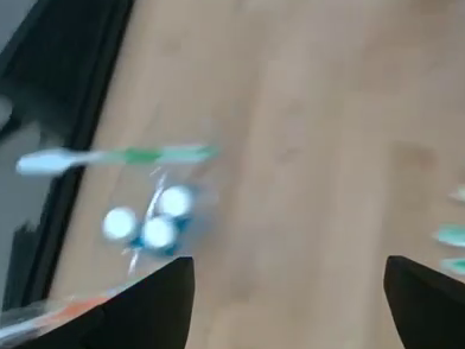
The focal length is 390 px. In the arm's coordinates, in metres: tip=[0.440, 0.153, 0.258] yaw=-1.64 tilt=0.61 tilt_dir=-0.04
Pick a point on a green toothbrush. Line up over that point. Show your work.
Green toothbrush: pixel (118, 159)
Where the gripper would land: (270, 292)
Offset right in the picture ~ -0.152 m
Offset up in the picture ~ 0.129 m
Picture right, in the arm's axes = (cos(yaw), sin(yaw)) = (cos(-1.64), sin(-1.64)) = (-0.069, -0.998)
Picture up, in the arm's axes = (-sin(yaw), cos(yaw)) = (0.998, -0.069)
Move = offset right * picture right + offset up * picture up = -0.152 * (-0.069, -0.998) + 0.129 * (0.998, -0.069) = (0.139, 0.143) m
Target = tip + move = (0.440, 0.153) + (0.139, 0.143) = (0.579, 0.296) m
Distance to move = sqrt(0.139**2 + 0.143**2) = 0.199 m
Lined up to begin with (within 0.02 m)? 0.199 >= 0.02, so no
